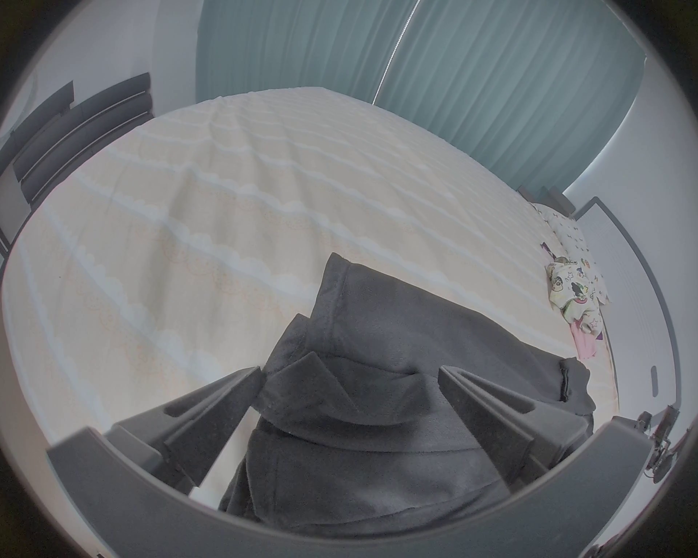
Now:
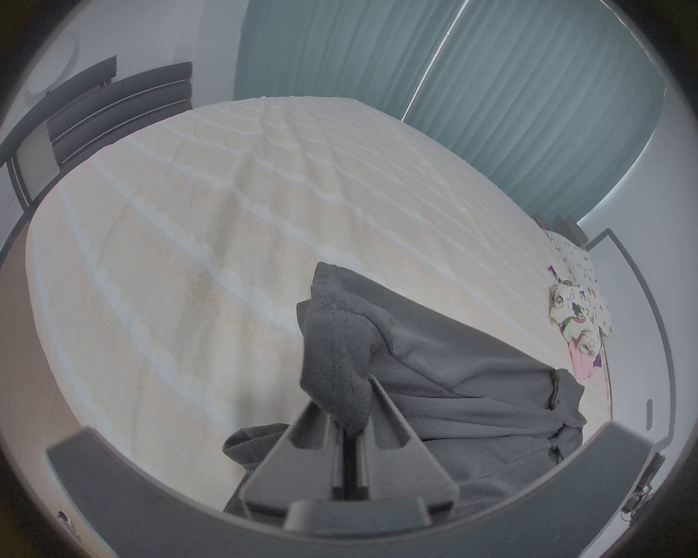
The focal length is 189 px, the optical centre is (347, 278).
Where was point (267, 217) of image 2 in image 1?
[209, 250]
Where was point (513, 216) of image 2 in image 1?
[500, 193]
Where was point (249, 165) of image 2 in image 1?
[191, 182]
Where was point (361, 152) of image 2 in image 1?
[326, 143]
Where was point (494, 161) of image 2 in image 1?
[474, 137]
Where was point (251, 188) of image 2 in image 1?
[190, 213]
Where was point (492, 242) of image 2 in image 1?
[484, 228]
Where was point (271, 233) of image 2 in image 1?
[213, 271]
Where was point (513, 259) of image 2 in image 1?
[508, 243]
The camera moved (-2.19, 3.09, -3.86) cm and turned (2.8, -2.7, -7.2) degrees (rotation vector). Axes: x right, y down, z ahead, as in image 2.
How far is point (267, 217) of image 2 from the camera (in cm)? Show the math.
Match in image 1: (209, 250)
Lens distortion: too large to triangulate
Estimated depth ~ 17.4 cm
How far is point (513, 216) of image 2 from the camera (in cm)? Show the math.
Match in image 1: (500, 193)
Lens distortion: too large to triangulate
Estimated depth ~ 62.8 cm
